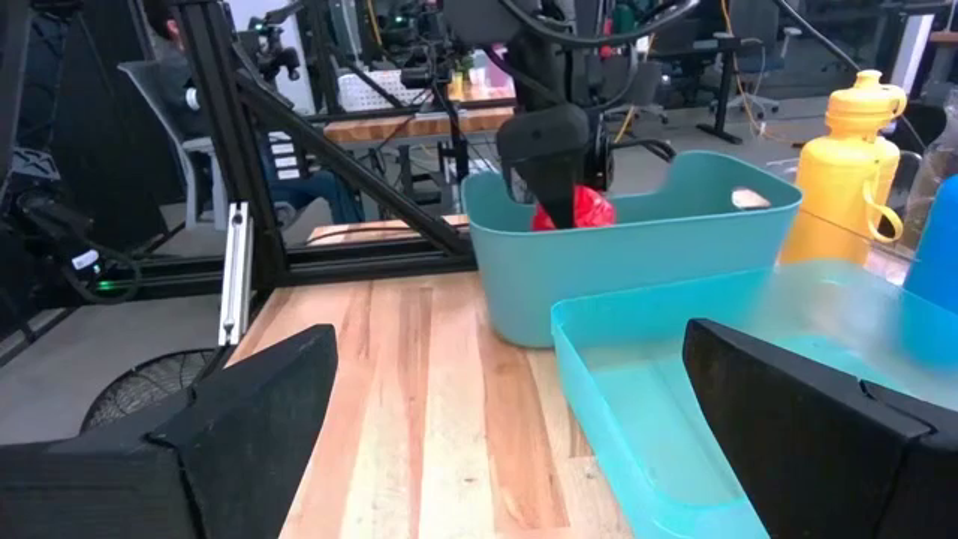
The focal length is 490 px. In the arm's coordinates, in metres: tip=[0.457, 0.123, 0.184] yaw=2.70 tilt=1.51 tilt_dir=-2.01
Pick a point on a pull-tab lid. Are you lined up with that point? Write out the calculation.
Pull-tab lid: at (870, 102)
Going straight down, the gripper lands: below the image
Gap right in the image ≈ 0.308 m
Gap up in the image ≈ 0.313 m
Image right, in the arm's axes = (cos(yaw), sin(yaw)) = (cos(2.70), sin(2.70)) = (-0.904, 0.427)
Image up, in the arm's axes = (-sin(yaw), cos(yaw)) = (-0.427, -0.904)
Move = gap right · image right + gap up · image up = 0.308 · (-0.904, 0.427) + 0.313 · (-0.427, -0.904) = (-0.412, -0.151) m
Target = tip + move = (0.457, 0.123) + (-0.412, -0.151) = (0.045, -0.028) m
Distance to move = √((-0.412)² + (-0.151)²) = 0.439 m
Lined up (within 0.02 m)? 0.439 ≥ 0.02, so no
